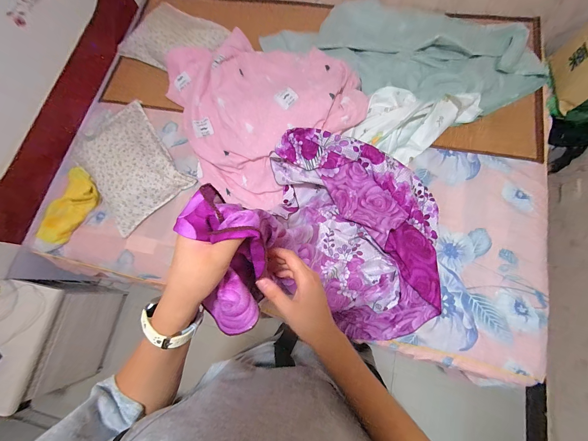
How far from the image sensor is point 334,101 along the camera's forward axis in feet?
3.032

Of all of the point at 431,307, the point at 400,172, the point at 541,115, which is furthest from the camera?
the point at 541,115

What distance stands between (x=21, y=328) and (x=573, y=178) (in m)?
2.360

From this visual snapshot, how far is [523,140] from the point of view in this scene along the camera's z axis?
979mm

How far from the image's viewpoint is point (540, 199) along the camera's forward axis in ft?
2.988

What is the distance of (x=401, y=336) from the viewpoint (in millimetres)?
843

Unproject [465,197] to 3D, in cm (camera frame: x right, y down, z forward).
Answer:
(64.7, -8.5, 94.8)

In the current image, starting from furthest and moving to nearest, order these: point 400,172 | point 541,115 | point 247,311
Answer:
point 541,115 → point 400,172 → point 247,311

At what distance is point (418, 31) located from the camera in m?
1.114

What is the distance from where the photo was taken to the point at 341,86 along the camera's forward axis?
0.968 metres

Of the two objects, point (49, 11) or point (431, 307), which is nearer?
point (431, 307)

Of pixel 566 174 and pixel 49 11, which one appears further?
pixel 566 174

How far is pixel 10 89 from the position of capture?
2.979ft

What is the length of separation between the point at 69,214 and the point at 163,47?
2.688ft

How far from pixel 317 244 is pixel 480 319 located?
2.013ft

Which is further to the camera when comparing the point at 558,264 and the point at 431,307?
the point at 558,264

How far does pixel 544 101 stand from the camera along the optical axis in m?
1.016

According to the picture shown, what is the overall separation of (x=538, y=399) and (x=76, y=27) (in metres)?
2.450

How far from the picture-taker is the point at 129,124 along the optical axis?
1071 millimetres

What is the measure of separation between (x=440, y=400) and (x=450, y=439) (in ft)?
0.537

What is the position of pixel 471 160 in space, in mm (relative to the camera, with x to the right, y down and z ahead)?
(685, -231, 973)

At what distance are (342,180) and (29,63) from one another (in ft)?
4.144

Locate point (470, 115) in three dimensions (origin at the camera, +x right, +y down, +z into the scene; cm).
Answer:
(69.7, -41.5, 99.4)
